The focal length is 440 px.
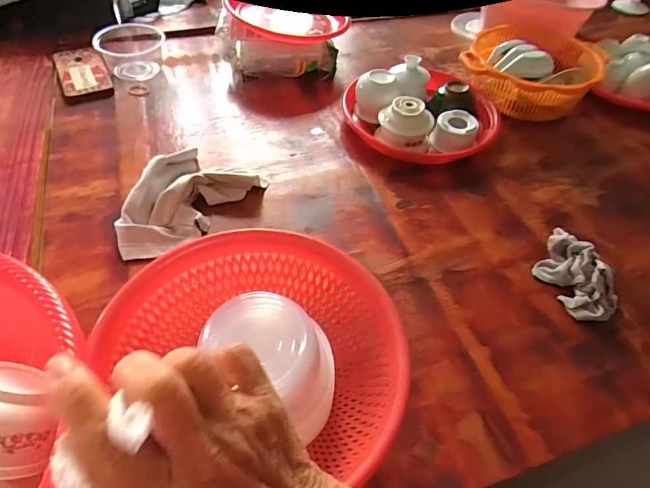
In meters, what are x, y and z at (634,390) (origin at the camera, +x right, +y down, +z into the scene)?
(0.318, 0.150, 0.449)

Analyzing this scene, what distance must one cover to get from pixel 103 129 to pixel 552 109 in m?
0.722

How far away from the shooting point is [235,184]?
0.593 m

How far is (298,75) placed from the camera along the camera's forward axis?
2.620 feet

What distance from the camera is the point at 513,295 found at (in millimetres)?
521

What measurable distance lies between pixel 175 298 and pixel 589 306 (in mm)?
460

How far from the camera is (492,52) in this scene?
2.643ft

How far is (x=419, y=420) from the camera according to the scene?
412 millimetres

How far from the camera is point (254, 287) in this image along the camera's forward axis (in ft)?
1.544

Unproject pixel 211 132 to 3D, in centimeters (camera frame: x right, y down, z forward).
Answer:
(-17.8, -17.5, 68.9)

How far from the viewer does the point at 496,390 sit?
44.4 cm

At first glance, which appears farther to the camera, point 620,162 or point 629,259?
point 620,162

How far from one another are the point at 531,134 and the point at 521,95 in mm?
67

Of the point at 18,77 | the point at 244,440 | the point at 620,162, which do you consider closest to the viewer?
the point at 244,440

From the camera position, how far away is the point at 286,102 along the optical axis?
754 mm

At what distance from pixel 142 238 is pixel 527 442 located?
0.475 m

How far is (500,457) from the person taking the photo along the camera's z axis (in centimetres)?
40.6

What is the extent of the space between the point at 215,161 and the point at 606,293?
535 millimetres

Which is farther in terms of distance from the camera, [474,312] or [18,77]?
[18,77]

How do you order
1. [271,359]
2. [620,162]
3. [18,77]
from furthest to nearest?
[18,77]
[620,162]
[271,359]

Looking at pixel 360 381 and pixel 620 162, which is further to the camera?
pixel 620 162

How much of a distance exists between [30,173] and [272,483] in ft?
1.959

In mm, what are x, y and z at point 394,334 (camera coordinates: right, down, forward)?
(60, 78, 380)
